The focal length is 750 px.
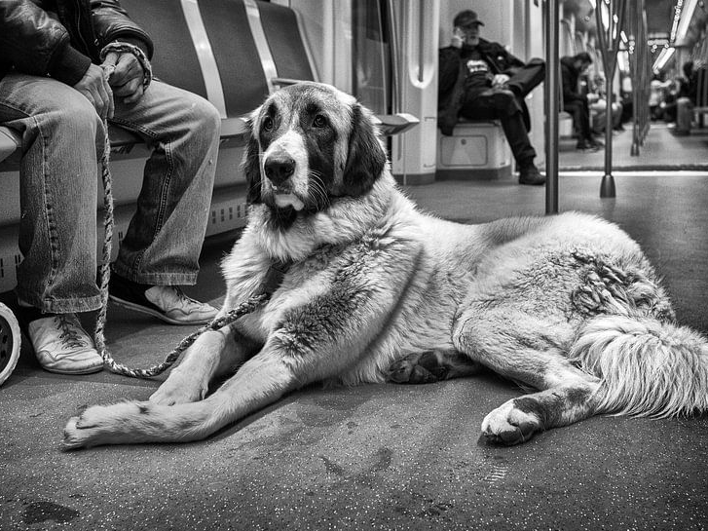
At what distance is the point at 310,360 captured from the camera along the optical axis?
6.70ft

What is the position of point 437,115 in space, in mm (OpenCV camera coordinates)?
(1028, -1840, 9147)

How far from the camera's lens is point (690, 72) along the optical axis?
27015mm

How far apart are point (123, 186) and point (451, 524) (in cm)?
312

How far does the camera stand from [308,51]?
230 inches

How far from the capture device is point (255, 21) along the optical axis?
5356mm

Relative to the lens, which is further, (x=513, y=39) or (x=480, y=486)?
(x=513, y=39)

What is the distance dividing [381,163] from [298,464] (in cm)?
109

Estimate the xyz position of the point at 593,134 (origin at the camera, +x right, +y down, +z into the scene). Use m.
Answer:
(6.39, -3.48, 19.88)

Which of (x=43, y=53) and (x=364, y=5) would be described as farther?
(x=364, y=5)

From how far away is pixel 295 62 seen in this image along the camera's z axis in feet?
18.4

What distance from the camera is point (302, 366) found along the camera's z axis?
203 centimetres

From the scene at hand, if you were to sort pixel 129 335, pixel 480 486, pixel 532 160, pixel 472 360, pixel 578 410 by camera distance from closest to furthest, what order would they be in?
pixel 480 486
pixel 578 410
pixel 472 360
pixel 129 335
pixel 532 160

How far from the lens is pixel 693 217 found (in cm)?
543

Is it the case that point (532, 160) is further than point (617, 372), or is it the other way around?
point (532, 160)

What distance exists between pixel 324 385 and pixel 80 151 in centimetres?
107

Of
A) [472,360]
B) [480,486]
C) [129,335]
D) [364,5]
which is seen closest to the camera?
[480,486]

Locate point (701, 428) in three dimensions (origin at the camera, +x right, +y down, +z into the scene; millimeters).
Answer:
(838, 392, 1796)

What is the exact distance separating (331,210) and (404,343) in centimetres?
46

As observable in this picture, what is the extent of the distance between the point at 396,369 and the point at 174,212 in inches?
48.8

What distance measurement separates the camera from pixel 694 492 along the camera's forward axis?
1455 millimetres

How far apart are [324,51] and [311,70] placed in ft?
0.61

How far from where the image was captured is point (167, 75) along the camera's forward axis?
4412 mm
